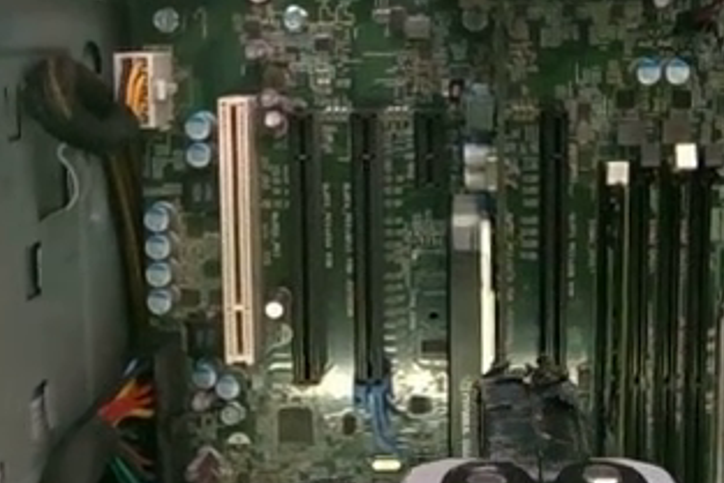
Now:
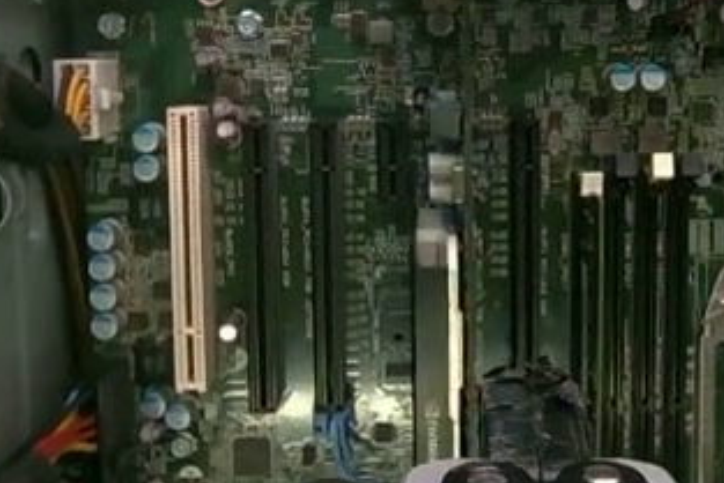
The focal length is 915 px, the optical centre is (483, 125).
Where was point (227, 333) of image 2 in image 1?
[274, 310]
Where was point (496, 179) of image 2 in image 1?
[527, 167]
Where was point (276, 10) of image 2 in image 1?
[320, 6]
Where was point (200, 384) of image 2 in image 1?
[248, 357]
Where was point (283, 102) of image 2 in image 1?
[326, 94]
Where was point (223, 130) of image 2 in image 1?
[270, 120]
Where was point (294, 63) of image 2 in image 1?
[337, 56]
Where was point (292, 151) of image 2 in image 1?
[335, 139]
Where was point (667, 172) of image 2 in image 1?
[690, 162]
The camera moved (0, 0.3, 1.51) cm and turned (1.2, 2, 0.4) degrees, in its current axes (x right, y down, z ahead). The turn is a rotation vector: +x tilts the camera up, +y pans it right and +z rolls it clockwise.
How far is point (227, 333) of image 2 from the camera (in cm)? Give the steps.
In image 1: (274, 310)
Lens distortion: small
With the camera's turn undone = (274, 310) rotated by (-1.2, -2, -0.4) degrees = (240, 333)
Parallax in x = 240 - 227 = 13 px
Pixels from centre = 240 - 483 = -243 px
Depth = (focal length * move right - pixels from centre * move ahead) / parallax = (915 * 0 - (-243) * 1.51) / 13 = (0 - (-366.93)) / 13 = 366.93 / 13 = 28.2 cm
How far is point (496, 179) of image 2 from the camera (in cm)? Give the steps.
In image 1: (527, 167)
Lens distortion: small
With the camera's turn undone = (527, 167) rotated by (-1.2, -2, -0.4) degrees = (495, 186)
Parallax in y = 186 - 179 = 7 px, too small to triangulate
Depth: about 28.7 cm
